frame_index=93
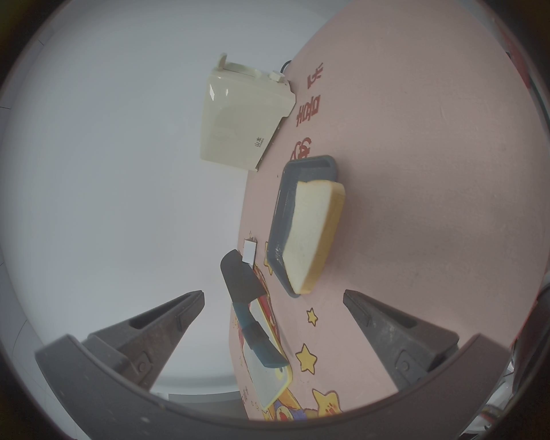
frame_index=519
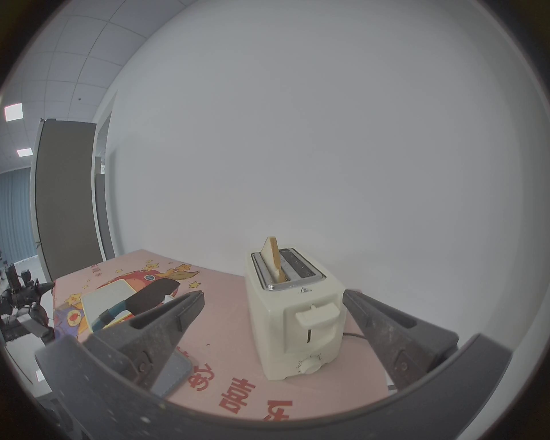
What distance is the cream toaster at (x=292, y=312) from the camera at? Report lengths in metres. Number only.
0.153
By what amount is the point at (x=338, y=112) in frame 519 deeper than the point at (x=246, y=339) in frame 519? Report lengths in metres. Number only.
0.079
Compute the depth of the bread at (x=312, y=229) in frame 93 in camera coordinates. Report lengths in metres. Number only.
0.121
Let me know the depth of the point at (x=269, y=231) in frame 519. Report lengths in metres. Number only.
0.447
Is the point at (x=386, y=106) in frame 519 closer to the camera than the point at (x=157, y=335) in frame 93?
no
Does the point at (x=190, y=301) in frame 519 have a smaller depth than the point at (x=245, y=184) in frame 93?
yes
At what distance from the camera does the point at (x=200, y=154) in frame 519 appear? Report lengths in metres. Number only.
0.490
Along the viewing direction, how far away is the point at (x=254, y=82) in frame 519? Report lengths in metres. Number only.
0.379
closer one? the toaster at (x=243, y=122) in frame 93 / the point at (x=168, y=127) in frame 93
toaster at (x=243, y=122) in frame 93
